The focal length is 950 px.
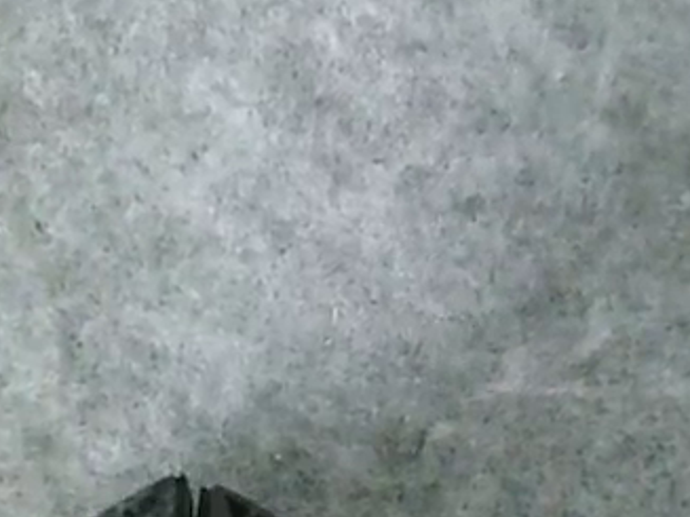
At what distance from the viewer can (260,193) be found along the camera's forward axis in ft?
0.509

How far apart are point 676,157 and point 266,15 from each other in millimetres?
74

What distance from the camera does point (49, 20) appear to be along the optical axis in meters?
0.151

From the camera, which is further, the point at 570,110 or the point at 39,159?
the point at 570,110

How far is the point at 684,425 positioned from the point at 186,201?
0.299ft

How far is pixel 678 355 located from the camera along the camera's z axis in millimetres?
166

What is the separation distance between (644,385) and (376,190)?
56 millimetres

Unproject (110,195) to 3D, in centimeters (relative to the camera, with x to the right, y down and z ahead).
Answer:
(-3.7, -1.0, 14.9)

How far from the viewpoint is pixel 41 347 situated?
0.467 ft

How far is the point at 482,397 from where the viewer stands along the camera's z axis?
0.157 meters

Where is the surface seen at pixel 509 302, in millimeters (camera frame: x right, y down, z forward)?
(27, 8, 161)

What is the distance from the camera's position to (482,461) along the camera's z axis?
0.155 m

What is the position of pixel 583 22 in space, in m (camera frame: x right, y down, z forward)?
(0.040, -0.040, 0.172)

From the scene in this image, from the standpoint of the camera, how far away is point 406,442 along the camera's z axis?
6.01 inches

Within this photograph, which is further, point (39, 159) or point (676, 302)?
point (676, 302)

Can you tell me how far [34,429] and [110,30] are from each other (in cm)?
6.4

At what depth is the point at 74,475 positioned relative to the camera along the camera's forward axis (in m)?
0.140

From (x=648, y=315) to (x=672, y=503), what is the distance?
32 millimetres

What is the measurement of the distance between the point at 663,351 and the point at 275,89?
7.8 centimetres

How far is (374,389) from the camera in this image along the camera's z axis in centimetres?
15.3
